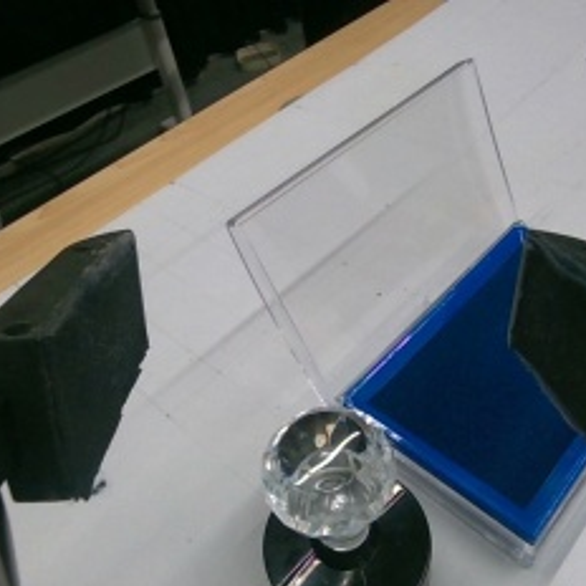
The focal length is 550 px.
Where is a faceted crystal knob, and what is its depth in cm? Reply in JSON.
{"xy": [329, 458], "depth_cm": 14.0}
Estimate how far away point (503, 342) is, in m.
0.22
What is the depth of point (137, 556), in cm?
20.0
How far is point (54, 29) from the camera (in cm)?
149.1
